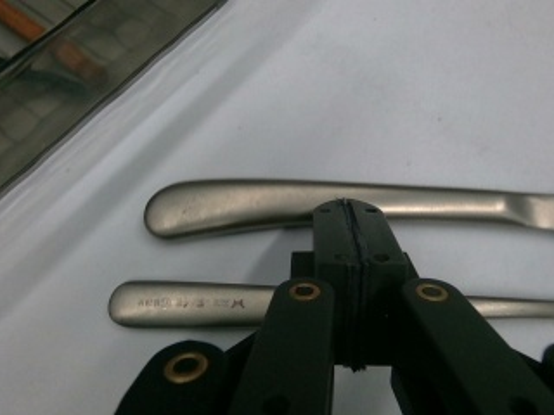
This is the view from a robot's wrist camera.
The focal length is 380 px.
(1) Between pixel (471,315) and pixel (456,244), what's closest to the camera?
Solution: pixel (471,315)
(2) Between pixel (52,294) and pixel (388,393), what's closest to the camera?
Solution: pixel (388,393)
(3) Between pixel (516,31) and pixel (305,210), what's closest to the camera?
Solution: pixel (305,210)
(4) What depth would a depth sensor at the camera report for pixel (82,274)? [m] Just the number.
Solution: 0.116
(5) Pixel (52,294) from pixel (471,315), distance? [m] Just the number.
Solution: 0.111
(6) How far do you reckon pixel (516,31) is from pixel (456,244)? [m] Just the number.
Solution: 0.092
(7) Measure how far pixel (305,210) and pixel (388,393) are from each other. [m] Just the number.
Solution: 0.056
